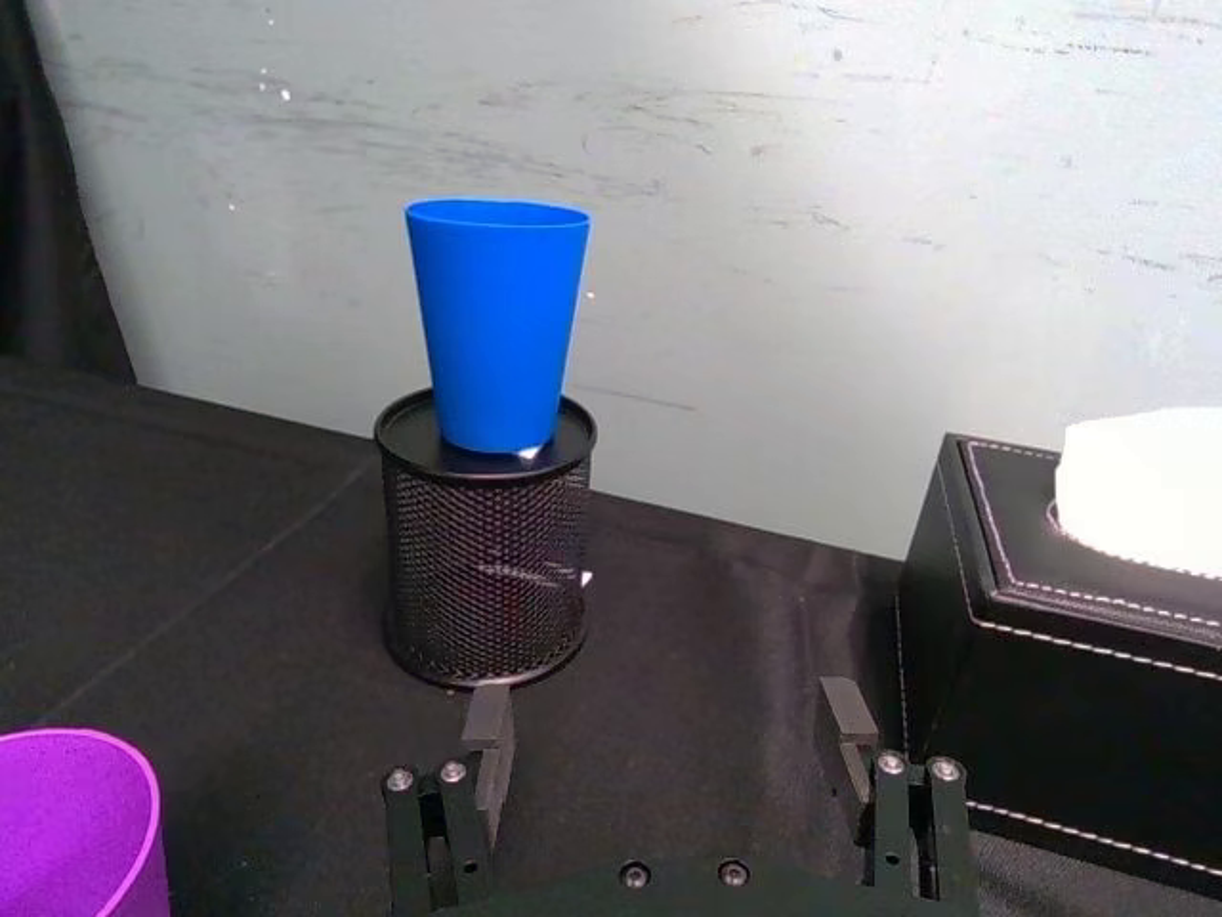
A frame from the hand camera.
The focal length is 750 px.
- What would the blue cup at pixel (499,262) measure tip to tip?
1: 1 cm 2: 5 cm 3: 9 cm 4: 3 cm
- 3
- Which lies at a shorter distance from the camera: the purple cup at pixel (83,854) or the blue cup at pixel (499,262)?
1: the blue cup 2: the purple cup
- 2
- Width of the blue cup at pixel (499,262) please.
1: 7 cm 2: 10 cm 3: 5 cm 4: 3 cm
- 3
